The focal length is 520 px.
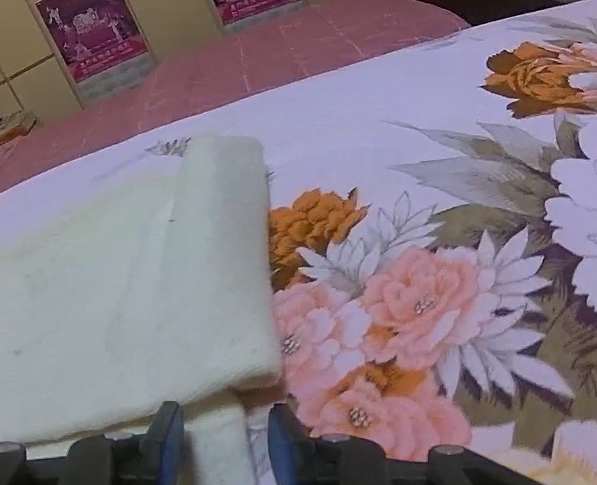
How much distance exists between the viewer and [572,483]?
116 millimetres

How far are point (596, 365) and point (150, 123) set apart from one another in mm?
1266

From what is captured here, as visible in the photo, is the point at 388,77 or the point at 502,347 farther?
the point at 388,77

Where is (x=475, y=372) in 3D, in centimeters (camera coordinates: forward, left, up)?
(15.5, -5.7, -4.0)

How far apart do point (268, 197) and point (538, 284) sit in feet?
0.477

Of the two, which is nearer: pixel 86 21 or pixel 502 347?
pixel 502 347

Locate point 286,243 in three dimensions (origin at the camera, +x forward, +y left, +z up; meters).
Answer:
(0.238, 0.005, -0.001)

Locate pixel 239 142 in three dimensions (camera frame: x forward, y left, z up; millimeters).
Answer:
(305, 34, 60)

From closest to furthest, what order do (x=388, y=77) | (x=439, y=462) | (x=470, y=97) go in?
(x=439, y=462) → (x=470, y=97) → (x=388, y=77)

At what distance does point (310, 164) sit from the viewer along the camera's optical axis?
289 mm

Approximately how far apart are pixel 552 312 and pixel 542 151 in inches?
4.20

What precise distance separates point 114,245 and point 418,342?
17.6cm

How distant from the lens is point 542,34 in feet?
1.187

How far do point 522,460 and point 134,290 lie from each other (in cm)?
18.0

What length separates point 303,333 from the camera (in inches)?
7.49

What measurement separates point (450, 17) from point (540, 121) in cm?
126.1

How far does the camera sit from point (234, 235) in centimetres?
23.5

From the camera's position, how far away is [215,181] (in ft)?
0.881

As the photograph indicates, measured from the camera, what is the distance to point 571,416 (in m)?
0.131

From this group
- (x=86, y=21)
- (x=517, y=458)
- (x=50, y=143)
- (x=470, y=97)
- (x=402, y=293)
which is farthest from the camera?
(x=86, y=21)

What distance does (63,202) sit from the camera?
347mm

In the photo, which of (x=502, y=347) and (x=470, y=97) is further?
(x=470, y=97)

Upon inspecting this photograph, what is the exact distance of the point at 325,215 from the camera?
0.245m
